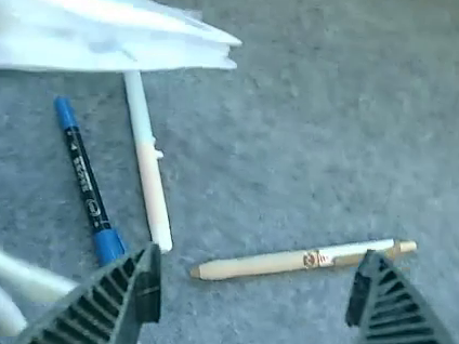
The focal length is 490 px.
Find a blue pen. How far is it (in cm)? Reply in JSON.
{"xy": [82, 181], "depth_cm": 30.0}
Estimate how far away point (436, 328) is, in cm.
9.2
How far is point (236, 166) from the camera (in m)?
0.326
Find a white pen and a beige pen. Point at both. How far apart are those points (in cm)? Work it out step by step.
White pen: at (145, 163), depth ≈ 30.8 cm
Beige pen: at (304, 258), depth ≈ 29.7 cm
Offset in the image plane ≈ 11.4 cm
Depth offset = 30.8 − 29.7 = 1.1 cm
Total distance = √(offset in the image plane² + depth offset²) = √(11.4² + 1.1²) = 11.5 cm
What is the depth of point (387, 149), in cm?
34.7
